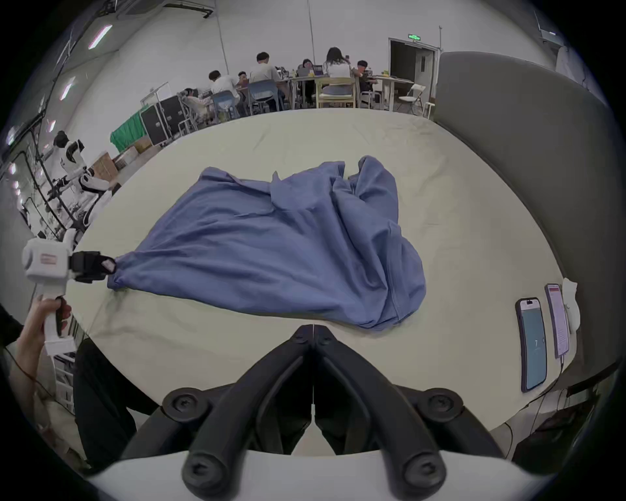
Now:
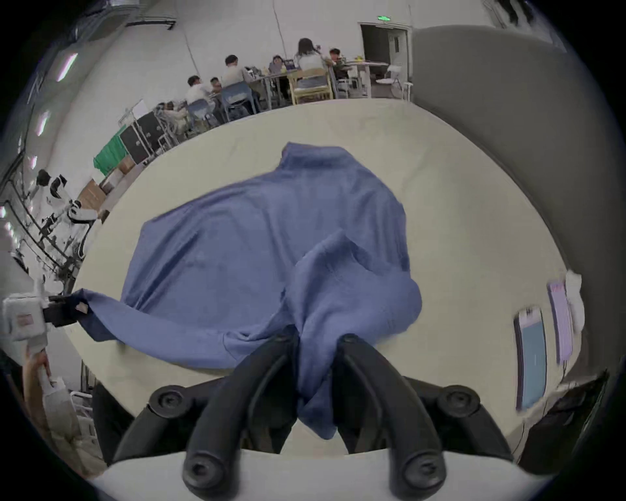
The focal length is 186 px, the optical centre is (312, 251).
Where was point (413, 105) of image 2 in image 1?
[433, 123]
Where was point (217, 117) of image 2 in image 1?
[240, 111]
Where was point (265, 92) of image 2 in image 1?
[290, 94]
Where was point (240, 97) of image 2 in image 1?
[266, 94]
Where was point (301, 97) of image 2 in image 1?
[324, 103]
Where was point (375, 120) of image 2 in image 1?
[397, 131]
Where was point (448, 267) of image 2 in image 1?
[456, 258]
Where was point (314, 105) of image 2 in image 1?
[339, 110]
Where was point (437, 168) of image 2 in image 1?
[450, 179]
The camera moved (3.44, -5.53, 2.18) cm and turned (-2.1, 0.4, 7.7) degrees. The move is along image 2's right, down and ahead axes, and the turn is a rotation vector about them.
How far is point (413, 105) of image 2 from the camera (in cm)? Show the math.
Match in image 1: (433, 123)
Lens distortion: too large to triangulate
Depth ≈ 75.3 cm
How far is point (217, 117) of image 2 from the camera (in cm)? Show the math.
Match in image 1: (240, 111)
Lens distortion: too large to triangulate
Depth ≈ 268.7 cm
